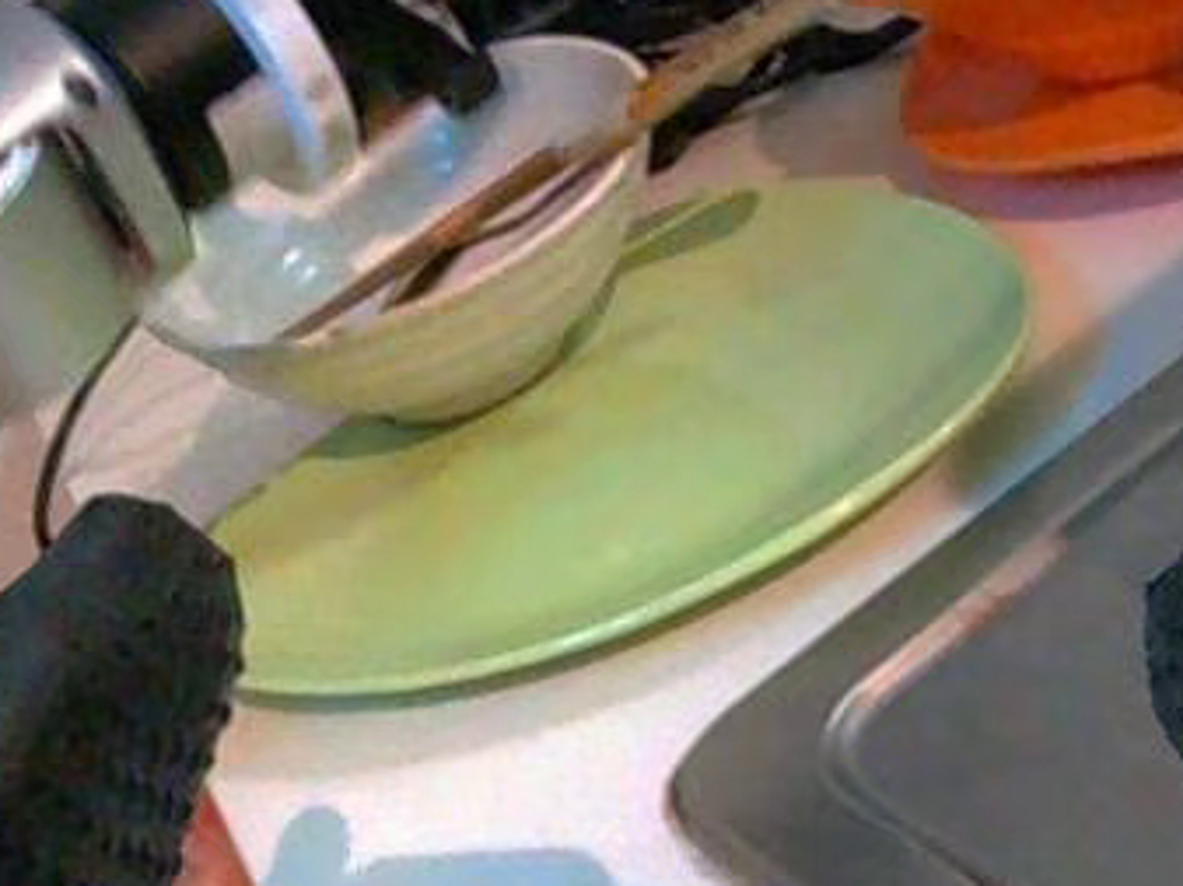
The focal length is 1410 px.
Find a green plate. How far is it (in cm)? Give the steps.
Pixel: (803, 341)
Opposite edges: (254, 689), (985, 229)
Span in the image = √((985 − 254)² + (689 − 229)²) = 864 px
True span ≈ 20.5 cm
Distance = focal length × true span ÷ span in the image = 1410 × 20.5 ÷ 864 = 33.5 cm
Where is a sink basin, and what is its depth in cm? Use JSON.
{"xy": [957, 789], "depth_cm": 21.0}
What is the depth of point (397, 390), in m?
0.37
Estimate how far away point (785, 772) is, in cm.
23.0
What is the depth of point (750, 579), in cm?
28.0
